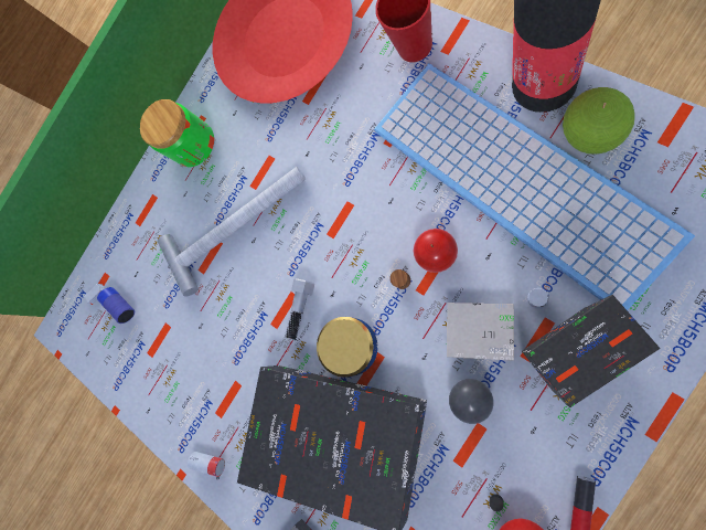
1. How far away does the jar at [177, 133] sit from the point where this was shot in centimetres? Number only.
75.7
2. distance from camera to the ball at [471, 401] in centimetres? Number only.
59.6
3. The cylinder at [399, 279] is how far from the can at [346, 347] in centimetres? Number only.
12.1
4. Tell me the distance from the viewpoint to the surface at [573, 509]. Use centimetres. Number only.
58.5
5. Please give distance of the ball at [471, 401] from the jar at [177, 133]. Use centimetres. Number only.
59.1
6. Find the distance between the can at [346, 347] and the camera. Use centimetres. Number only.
67.8
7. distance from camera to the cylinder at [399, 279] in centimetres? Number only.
68.0
